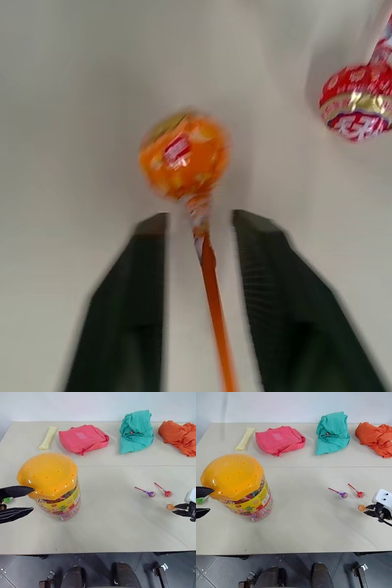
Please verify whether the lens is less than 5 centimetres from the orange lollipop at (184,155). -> no
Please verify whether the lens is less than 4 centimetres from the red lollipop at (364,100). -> no
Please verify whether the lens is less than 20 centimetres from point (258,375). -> yes
